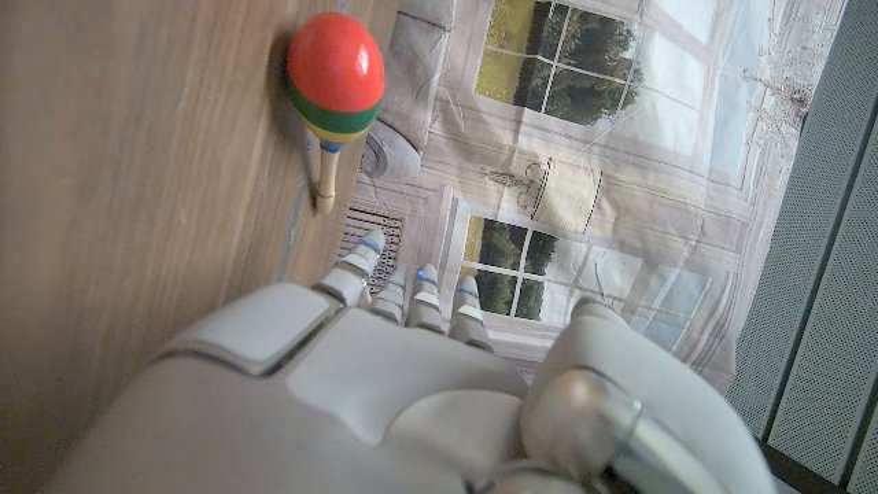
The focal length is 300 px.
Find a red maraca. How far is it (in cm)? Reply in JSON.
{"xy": [334, 55], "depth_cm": 15.8}
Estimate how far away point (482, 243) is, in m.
0.577
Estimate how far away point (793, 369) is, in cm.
105.9
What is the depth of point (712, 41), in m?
0.553
